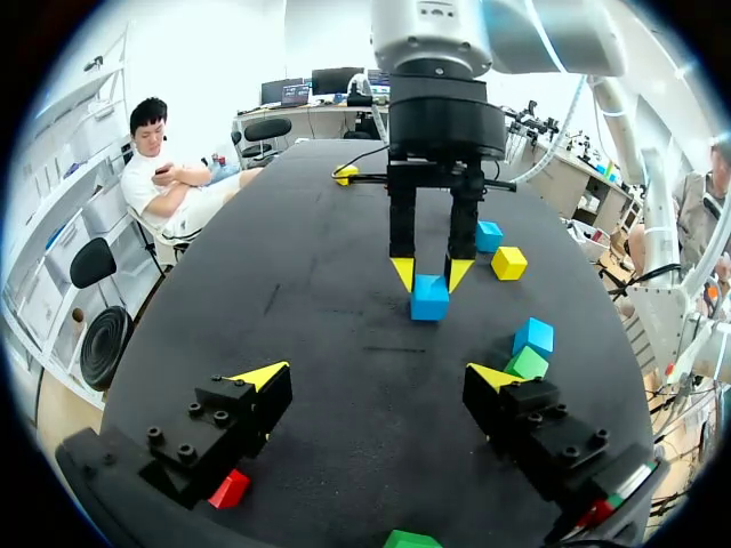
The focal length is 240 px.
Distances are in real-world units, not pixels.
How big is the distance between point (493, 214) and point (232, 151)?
249.6 cm

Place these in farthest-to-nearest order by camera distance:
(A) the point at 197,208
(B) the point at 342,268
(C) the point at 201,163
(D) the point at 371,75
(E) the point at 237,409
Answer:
(D) the point at 371,75, (C) the point at 201,163, (A) the point at 197,208, (B) the point at 342,268, (E) the point at 237,409

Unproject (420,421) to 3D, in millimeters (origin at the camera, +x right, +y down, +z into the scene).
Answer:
(34, 109, 159)

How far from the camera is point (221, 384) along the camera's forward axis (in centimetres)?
6.8

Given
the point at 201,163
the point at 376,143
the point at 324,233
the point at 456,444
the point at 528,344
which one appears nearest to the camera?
the point at 456,444

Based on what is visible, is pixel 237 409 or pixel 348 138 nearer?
pixel 237 409

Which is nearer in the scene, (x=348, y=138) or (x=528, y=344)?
(x=528, y=344)

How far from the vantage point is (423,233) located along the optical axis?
321 millimetres

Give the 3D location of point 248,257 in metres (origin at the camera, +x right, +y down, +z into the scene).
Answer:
(-0.162, -0.028, 0.273)

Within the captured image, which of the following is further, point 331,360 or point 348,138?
point 348,138

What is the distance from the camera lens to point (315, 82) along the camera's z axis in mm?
2044

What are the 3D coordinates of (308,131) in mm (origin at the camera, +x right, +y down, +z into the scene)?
(-791, -1726, 2355)

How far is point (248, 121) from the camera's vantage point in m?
2.071

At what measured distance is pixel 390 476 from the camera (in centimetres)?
12.8

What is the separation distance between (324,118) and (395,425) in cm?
290.4

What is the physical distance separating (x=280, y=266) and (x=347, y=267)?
8.0 centimetres

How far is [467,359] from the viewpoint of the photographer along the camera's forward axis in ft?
0.646

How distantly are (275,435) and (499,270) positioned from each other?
0.287 m

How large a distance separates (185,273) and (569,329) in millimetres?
494

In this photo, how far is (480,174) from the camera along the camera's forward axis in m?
0.156

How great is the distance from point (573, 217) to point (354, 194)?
2.274 meters

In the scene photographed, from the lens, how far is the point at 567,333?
21.3 centimetres

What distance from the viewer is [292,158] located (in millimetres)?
536
